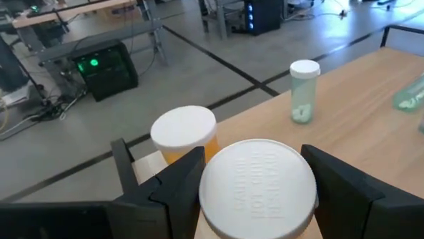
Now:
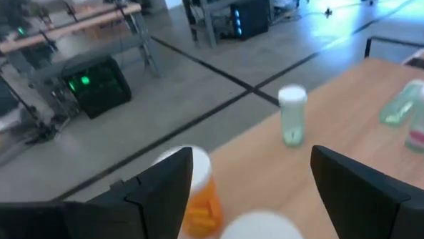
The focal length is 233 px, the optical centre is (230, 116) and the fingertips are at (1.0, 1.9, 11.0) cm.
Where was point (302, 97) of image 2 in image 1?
[315, 70]
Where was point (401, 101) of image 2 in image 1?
[417, 87]
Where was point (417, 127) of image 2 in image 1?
out of view
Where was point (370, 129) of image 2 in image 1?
[382, 112]
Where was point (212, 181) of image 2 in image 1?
[215, 139]
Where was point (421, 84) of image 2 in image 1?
out of view
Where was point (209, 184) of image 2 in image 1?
[211, 141]
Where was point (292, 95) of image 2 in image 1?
[304, 67]
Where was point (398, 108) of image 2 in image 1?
[414, 94]
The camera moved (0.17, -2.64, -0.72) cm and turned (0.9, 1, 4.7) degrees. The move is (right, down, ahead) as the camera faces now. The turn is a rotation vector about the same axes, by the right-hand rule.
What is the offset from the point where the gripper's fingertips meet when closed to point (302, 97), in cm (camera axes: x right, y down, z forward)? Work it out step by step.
In image 1: (315, 70)
Lens distortion: small
Without the rotation = (315, 70) rotated by (-0.9, -1, -4.7) degrees = (306, 67)
Parallax in y = 67 - 97 = -30 px
Pixels from centre = 67 - 116 = -49 px
Depth = (focal length * move down - pixels from centre * move ahead) / parallax = (233 * (-2.64) - (-49) * (-0.72)) / (-30) = (-615.12 - 35.28) / (-30) = -650.4 / (-30) = 21.7 cm
Right of the camera = (x - centre x) * depth / focal length = (302 - 230) * 21.7 / 233 = 6.7 cm
Down from the camera = (y - centre y) * depth / focal length = (97 - 116) * 21.7 / 233 = -1.8 cm
From the fingertips = (right, down, depth) - fingertips = (6.7, -1.8, 21.7) - (1.0, 1.9, 11.0) = (5.7, -3.7, 10.7) cm
Between the fingers? no
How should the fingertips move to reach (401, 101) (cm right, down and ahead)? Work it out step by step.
In image 1: (417, 87)
Lens distortion: small
Without the rotation = (417, 87) rotated by (-0.9, -1, -4.7) degrees = (407, 76)
Parallax in y = 76 - 101 = -25 px
Pixels from centre = 76 - 116 = -40 px
Depth = (focal length * move down - pixels from centre * move ahead) / parallax = (233 * (-2.64) - (-40) * (-0.72)) / (-25) = (-615.12 - 28.8) / (-25) = -643.92 / (-25) = 25.8 cm
Right of the camera ≈ 19.2 cm
Down from the camera ≈ -1.7 cm
From the fingertips = (right, down, depth) - fingertips = (19.2, -1.7, 25.8) - (1.0, 1.9, 11.0) = (18.2, -3.6, 14.8) cm
Between the fingers? no
